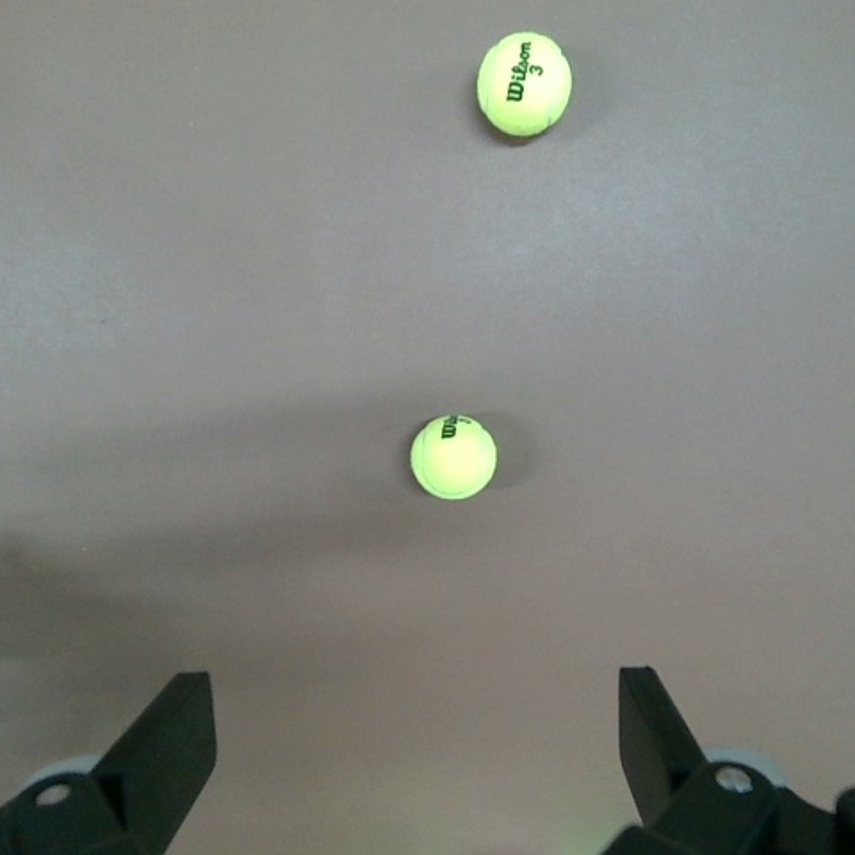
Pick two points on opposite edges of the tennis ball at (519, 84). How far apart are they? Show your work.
Physical size ~ 6.6 cm
Opposite edges: (478, 84), (570, 84)
Size in pixels = 570 - 478 = 92 px
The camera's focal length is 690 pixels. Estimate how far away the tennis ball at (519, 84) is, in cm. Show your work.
Distance = focal length * physical size / size in pixels = 690 * 6.6 / 92 = 49.5 cm
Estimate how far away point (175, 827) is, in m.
0.130
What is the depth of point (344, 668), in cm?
63.5
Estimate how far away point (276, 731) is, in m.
0.651
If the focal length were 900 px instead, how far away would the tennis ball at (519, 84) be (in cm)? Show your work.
Distance = focal length * physical size / size in pixels = 900 * 6.6 / 92 = 64.6 cm
